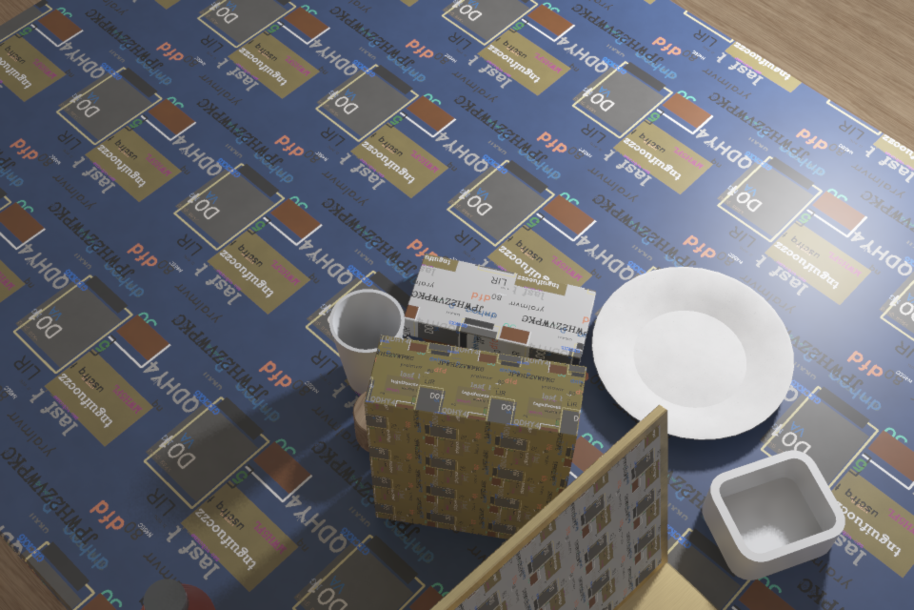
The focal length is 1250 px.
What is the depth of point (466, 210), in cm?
127.9
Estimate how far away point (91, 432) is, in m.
1.136
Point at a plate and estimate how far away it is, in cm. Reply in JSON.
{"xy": [693, 352], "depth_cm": 118.5}
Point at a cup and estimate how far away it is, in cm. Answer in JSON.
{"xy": [364, 331], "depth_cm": 115.2}
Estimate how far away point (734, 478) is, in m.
1.076
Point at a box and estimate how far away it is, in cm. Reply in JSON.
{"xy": [498, 311], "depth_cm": 117.9}
